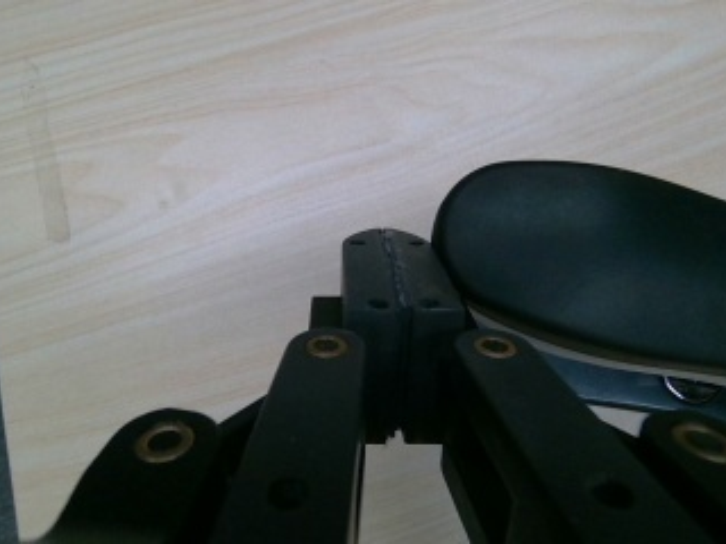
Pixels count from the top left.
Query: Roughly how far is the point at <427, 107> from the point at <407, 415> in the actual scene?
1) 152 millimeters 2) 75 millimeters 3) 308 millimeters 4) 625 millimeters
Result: 1) 152 millimeters
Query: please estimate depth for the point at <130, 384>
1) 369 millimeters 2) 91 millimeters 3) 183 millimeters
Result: 3) 183 millimeters
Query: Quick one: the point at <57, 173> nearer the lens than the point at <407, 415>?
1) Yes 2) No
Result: 2) No
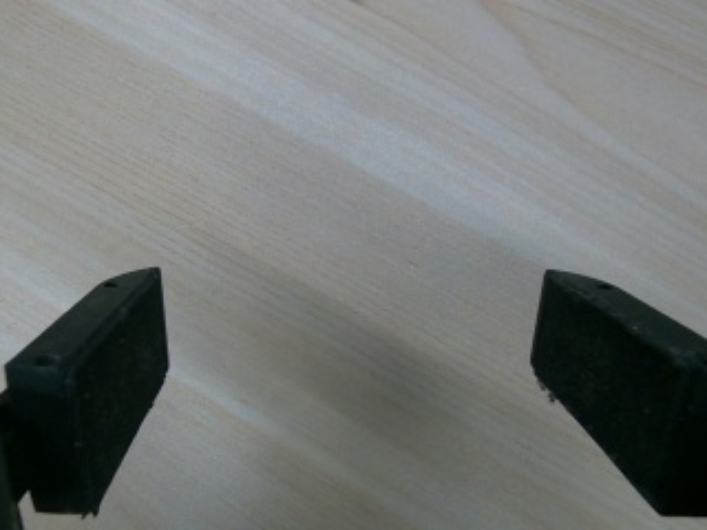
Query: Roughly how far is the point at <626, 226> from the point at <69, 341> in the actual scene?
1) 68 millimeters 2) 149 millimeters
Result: 2) 149 millimeters
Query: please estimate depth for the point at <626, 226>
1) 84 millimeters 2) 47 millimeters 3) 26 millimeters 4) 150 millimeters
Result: 4) 150 millimeters
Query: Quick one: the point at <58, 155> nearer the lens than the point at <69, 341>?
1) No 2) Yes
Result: 1) No
